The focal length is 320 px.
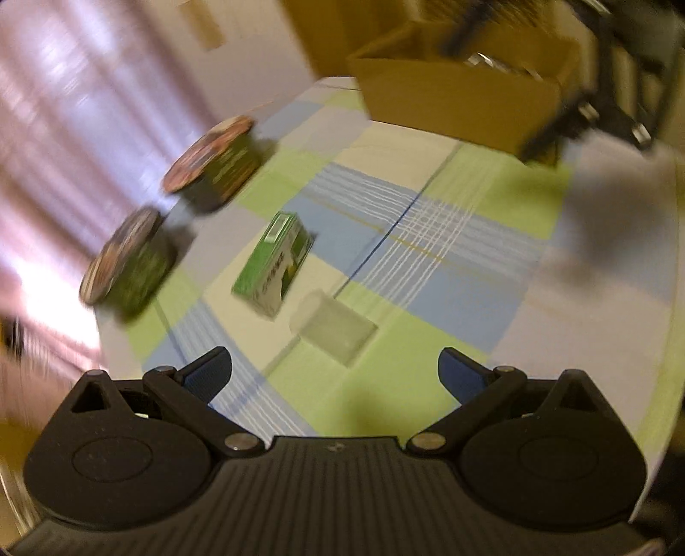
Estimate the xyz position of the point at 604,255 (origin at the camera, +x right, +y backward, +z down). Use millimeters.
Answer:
(289, -252, -18)

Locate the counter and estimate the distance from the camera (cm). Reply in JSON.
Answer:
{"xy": [471, 256], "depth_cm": 31.9}

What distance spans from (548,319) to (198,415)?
296 millimetres

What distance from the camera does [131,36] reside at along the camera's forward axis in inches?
33.48

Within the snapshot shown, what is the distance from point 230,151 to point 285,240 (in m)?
0.243

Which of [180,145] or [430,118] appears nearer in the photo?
[430,118]

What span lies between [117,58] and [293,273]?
1.338 meters

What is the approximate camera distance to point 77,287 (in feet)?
3.590

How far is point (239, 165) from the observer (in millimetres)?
520

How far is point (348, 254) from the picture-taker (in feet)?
1.246

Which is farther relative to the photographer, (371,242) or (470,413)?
(371,242)

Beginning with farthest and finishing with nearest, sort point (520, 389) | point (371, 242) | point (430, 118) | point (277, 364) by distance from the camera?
point (430, 118) > point (371, 242) > point (277, 364) > point (520, 389)

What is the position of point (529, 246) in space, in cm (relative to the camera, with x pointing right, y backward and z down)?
(20.8, -29.7, -2.8)

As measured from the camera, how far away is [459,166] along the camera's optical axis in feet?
1.302

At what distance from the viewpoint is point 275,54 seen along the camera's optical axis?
0.728 metres

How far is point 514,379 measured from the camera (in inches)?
3.23

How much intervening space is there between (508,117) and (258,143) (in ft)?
1.619

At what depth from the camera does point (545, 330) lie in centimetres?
24.5
